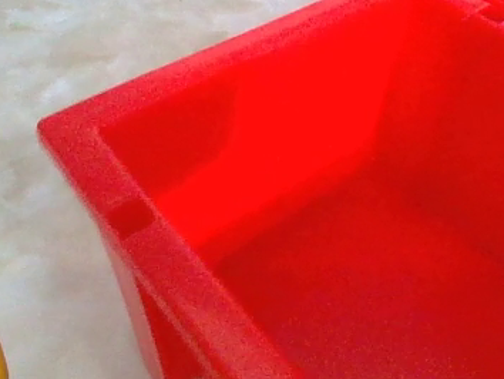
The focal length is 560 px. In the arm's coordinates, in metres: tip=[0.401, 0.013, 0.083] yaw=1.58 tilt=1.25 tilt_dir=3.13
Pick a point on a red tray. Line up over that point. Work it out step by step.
Red tray: pixel (368, 208)
Going straight down, the gripper lands at: (283, 360)
Error right in the picture: about 0.034 m
Error up in the picture: about 0.087 m
Picture right, in the arm's axes = (cos(yaw), sin(yaw)) = (cos(1.58), sin(1.58)) = (-0.009, 1.000)
Picture up, in the arm's axes = (-sin(yaw), cos(yaw)) = (-1.000, -0.009)
Move = error right * picture right + error up * picture up = 0.034 * (-0.009, 1.000) + 0.087 * (-1.000, -0.009) = (-0.087, 0.033) m
New position = tip + move = (0.401, 0.013) + (-0.087, 0.033) = (0.314, 0.046) m
Length of the move = sqrt((-0.087)^2 + 0.033^2) = 0.093 m
Lined up before moving (within 0.02 m)? 0.093 >= 0.02, so no
